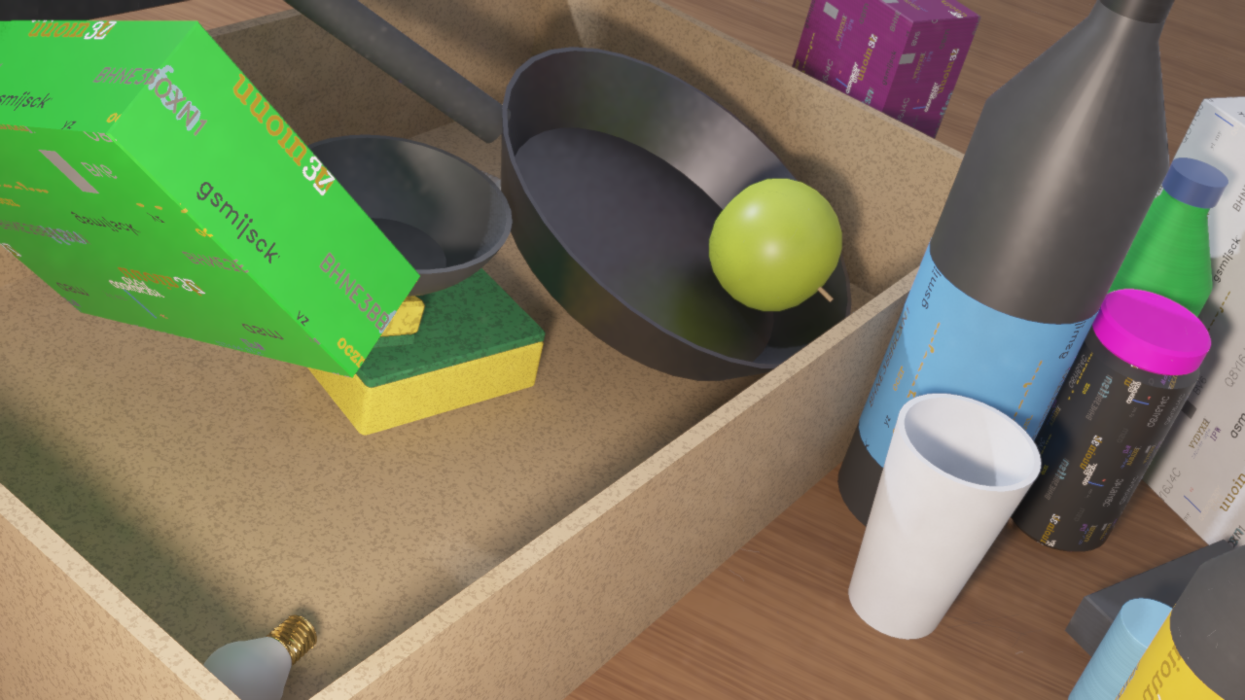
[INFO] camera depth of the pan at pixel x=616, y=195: 33.0 inches.
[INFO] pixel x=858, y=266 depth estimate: 37.1 inches.
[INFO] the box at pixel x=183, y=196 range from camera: 19.5 inches.
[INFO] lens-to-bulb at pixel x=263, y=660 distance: 22.1 inches.
